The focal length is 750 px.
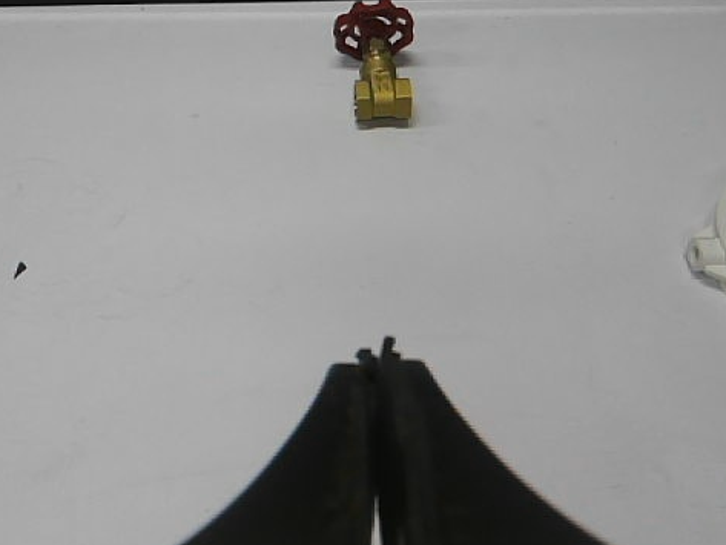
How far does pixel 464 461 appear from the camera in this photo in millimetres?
90

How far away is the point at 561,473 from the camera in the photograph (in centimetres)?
33.1

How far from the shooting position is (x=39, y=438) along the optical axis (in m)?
0.34

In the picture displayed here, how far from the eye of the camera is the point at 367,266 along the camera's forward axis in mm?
397

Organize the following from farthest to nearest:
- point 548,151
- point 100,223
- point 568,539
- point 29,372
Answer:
point 548,151
point 100,223
point 29,372
point 568,539

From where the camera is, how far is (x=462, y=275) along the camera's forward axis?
1.294ft

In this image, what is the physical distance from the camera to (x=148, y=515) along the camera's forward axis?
31.7 cm

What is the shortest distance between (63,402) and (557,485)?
0.22 m

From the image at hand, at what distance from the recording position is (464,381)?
357 mm

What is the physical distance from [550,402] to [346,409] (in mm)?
263

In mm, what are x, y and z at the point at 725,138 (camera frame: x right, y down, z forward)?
(223, -82, 461)

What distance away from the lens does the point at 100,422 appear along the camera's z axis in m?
0.34

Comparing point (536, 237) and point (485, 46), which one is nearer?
point (536, 237)

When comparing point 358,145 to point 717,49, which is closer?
point 358,145

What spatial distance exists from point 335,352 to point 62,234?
0.16 m

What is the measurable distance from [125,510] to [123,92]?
26.7 centimetres

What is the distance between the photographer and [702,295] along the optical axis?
389 mm

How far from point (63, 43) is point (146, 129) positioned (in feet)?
0.35

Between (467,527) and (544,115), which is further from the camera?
(544,115)

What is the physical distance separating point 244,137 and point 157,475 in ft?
0.69

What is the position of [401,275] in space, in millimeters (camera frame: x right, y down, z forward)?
(20, 2, 394)

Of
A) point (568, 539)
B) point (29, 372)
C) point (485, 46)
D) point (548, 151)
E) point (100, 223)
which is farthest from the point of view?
point (485, 46)

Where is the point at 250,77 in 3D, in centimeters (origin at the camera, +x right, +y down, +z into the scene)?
(-7.3, -12.7, 48.6)
